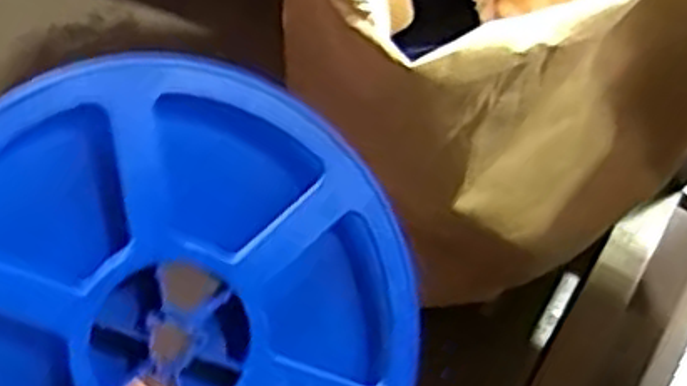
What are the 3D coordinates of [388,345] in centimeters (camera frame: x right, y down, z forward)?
(1.5, 5.3, 33.4)

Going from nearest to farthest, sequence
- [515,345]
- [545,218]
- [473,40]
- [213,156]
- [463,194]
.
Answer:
[213,156] < [473,40] < [463,194] < [545,218] < [515,345]

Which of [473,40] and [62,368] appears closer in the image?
[62,368]

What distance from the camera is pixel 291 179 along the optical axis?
0.328 meters

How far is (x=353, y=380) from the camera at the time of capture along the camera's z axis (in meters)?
0.328

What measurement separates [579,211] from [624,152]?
0.048 metres

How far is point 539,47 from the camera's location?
1.472 ft

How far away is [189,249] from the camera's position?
0.304 metres

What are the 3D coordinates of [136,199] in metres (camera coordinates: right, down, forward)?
(-0.064, 0.002, 0.296)

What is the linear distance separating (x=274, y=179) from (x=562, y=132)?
281 millimetres

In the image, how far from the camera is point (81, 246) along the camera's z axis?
0.288 m

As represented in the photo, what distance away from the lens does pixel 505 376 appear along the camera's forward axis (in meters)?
0.888

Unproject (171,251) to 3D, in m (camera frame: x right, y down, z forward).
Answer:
(-0.054, 0.018, 0.301)

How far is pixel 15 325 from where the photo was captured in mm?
278

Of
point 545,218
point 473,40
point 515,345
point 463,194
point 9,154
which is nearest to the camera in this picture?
point 9,154

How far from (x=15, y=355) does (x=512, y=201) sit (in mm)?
359

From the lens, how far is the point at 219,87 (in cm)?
30.7

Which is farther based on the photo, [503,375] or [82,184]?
[503,375]

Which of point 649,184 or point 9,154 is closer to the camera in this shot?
point 9,154

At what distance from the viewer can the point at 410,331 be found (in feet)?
1.100

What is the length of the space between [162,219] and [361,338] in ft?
0.270

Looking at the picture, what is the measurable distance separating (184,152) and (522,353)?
0.632 metres

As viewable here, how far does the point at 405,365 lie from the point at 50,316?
12.2cm
